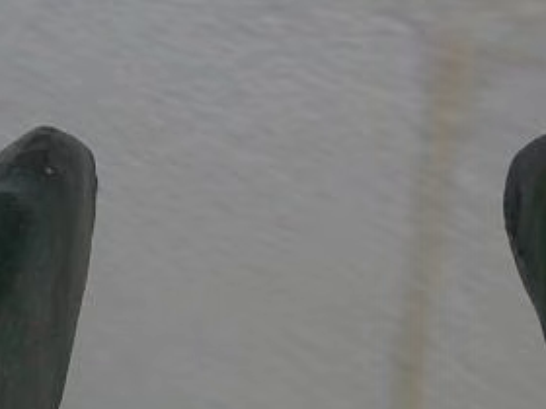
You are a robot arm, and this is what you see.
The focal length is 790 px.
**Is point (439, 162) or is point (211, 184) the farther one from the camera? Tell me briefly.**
Point (211, 184), I'd say.

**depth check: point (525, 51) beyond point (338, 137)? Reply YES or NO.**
NO

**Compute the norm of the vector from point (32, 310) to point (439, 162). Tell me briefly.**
Estimated: 135 millimeters.

